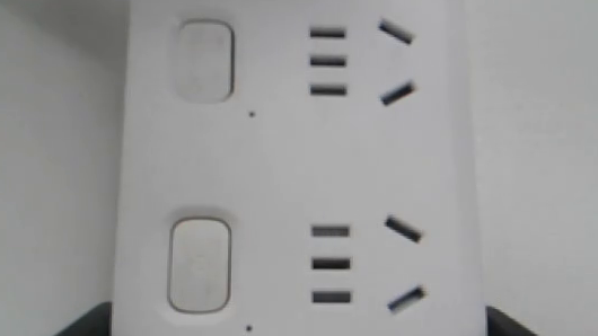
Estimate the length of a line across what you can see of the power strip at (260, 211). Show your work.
Actual size ≈ 6.3 cm
Edges: (117, 211), (476, 211)
Apparent size = 476 - 117 = 359 px
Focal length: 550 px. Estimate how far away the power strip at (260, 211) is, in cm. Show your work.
Depth = focal length · actual size / apparent size = 550 · 6.3 / 359 = 9.7 cm
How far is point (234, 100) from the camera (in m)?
0.100
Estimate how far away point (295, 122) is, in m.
0.099
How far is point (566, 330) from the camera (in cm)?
13.3
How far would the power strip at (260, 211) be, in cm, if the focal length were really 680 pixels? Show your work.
Depth = focal length · actual size / apparent size = 680 · 6.3 / 359 = 11.9 cm
